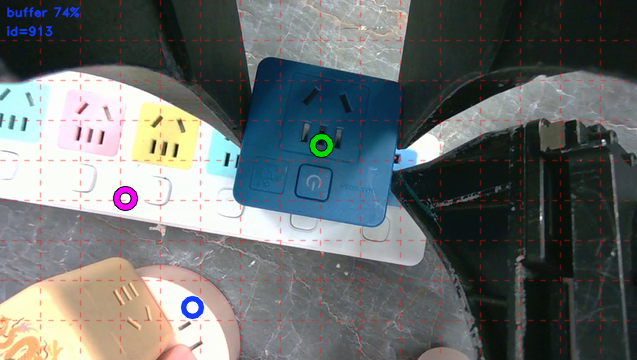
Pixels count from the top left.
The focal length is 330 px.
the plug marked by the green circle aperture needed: 5.7 cm
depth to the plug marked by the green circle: 12.2 cm
